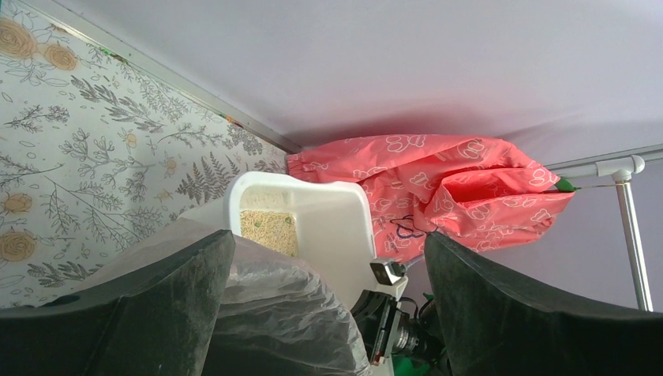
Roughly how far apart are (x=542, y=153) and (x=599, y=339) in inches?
33.91

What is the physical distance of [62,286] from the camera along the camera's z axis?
0.33 metres

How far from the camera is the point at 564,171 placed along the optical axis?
623 millimetres

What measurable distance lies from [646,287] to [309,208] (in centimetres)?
59.9

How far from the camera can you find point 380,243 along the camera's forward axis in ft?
2.79

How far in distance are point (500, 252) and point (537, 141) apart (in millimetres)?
300

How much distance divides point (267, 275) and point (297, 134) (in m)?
0.53

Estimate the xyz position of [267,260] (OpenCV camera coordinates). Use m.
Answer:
(-0.035, 0.040, 0.189)

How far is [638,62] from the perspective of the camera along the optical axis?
486 mm

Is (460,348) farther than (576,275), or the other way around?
(576,275)

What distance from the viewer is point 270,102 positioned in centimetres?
57.7

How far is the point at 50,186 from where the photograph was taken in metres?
0.33

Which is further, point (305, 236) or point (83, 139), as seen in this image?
point (305, 236)

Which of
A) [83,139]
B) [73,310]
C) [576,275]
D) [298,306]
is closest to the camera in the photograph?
[73,310]

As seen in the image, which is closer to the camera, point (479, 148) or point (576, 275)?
point (479, 148)

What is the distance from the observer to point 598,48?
0.46 meters

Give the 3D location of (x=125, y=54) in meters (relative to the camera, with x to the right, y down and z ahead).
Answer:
(-0.259, -0.167, 0.425)

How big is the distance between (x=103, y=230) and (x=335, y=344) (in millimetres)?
284

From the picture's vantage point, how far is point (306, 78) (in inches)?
20.26

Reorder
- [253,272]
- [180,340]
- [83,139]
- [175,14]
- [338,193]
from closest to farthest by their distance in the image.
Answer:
[180,340]
[253,272]
[83,139]
[175,14]
[338,193]

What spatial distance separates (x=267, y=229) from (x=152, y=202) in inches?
7.45

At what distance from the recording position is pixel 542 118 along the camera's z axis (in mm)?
637

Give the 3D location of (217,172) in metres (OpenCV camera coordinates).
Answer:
(-0.172, -0.023, 0.514)
